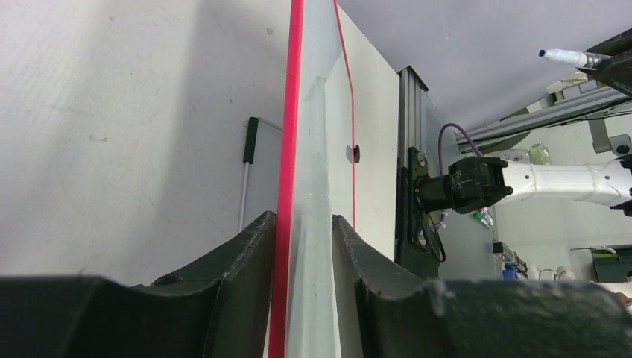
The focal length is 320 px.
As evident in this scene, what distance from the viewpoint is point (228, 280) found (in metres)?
0.07

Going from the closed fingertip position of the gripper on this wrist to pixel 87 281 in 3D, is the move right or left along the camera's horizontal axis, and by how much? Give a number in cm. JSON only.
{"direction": "left", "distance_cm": 1.9}

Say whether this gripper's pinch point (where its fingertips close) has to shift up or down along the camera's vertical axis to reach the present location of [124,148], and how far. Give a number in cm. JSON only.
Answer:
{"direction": "up", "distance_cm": 4.5}

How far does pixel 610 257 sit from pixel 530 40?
1954mm

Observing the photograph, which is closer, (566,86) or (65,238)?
(65,238)

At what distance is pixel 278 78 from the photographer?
15.91 inches

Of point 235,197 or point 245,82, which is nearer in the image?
point 235,197

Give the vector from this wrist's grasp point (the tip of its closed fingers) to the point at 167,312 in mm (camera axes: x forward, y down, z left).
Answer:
(-103, 2, 16)

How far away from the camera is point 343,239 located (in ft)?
0.35

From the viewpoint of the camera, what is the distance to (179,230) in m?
0.27

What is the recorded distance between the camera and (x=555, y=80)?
0.73m

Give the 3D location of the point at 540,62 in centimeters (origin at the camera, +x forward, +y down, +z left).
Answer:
(68.6, -26.0, -48.8)

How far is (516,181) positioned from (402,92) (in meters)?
0.30

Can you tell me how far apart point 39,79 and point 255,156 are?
0.19 meters

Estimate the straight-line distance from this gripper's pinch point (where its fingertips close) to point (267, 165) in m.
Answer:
0.22

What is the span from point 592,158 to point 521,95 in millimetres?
1921

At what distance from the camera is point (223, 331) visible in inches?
2.61

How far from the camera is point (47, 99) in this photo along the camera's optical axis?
223 millimetres

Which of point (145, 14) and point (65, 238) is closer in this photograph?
point (65, 238)

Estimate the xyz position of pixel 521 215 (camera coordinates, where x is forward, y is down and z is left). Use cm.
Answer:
(224.7, 23.1, -145.6)

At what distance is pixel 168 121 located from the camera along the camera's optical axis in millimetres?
285

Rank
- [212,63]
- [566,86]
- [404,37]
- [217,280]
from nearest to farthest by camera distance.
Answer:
[217,280], [212,63], [404,37], [566,86]

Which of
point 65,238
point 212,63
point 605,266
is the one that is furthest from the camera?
point 605,266

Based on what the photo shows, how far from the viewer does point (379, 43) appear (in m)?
0.69

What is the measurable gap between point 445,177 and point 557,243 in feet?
6.71

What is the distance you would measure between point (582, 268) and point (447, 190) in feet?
6.71

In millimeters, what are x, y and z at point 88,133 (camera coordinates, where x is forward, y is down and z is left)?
(237, -36, 168)
